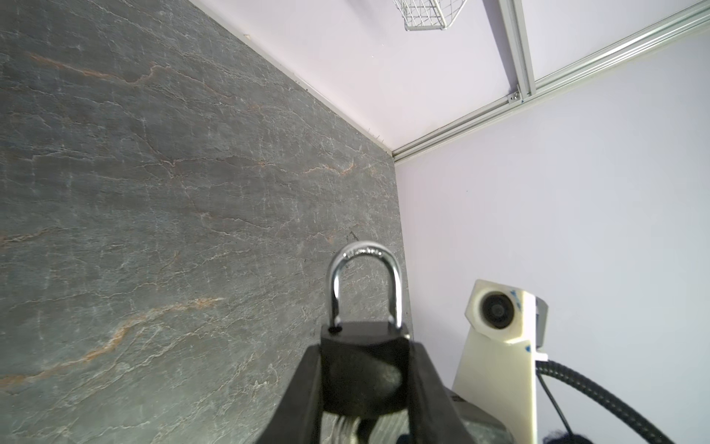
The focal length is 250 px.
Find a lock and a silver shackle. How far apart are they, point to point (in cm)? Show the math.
Lock: pixel (363, 349), depth ≈ 8.3 cm
Silver shackle: pixel (358, 248), depth ≈ 8.3 cm
Gap across the image ≈ 3.1 cm
Depth gap = 8.3 − 8.3 = 0.0 cm
Total distance = √(gap across the image² + depth gap²) = √(3.1² + 0.0²) = 3.1 cm
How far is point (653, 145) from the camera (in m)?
0.498
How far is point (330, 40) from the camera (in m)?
0.490
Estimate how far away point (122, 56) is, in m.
0.292
